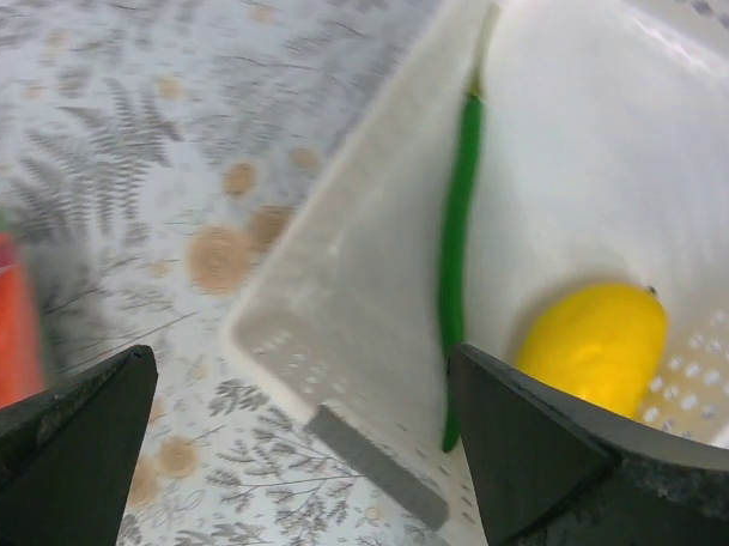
To center on the white basket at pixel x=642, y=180, the arm must translate right.
The camera is separated from the white basket by 11.3 inches.
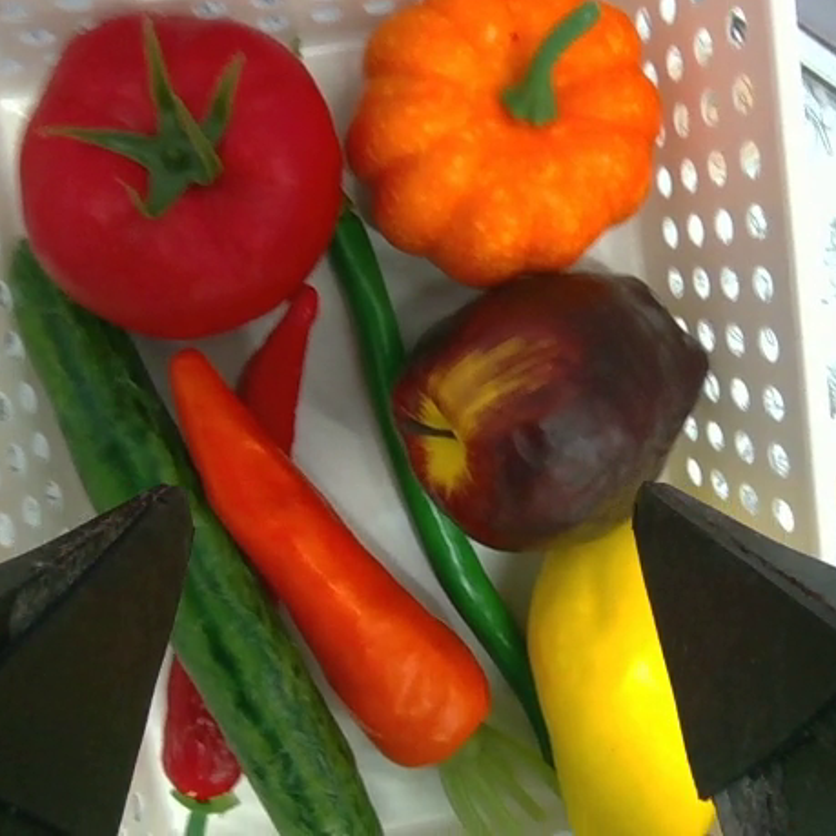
To center on the dark green cucumber, the arm must translate left.
The camera is separated from the orange pumpkin by 7.6 inches.
